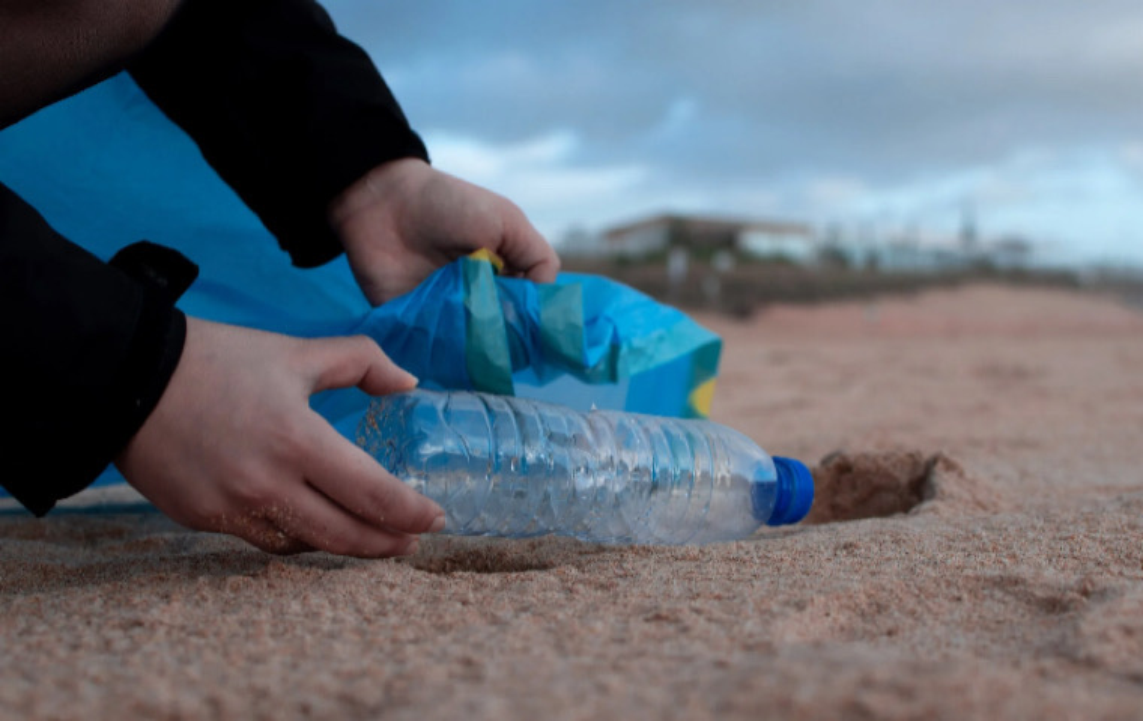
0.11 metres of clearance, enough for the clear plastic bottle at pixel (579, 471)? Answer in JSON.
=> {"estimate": true}
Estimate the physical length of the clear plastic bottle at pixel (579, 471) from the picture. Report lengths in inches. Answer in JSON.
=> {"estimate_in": 8.3}
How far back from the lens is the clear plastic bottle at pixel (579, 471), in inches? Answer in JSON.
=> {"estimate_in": 24.7}
